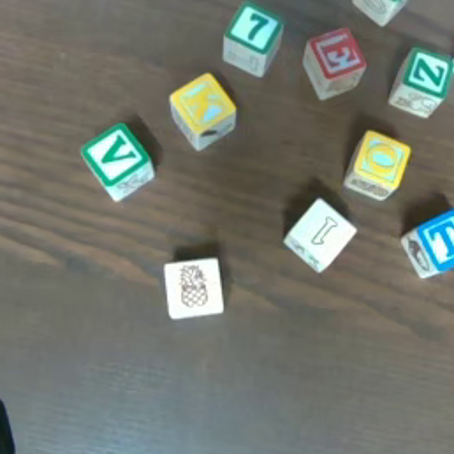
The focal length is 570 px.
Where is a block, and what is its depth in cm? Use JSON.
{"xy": [115, 157], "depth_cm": 33.2}
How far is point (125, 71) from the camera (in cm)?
37.8
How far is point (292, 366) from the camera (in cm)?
34.9
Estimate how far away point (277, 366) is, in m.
0.348
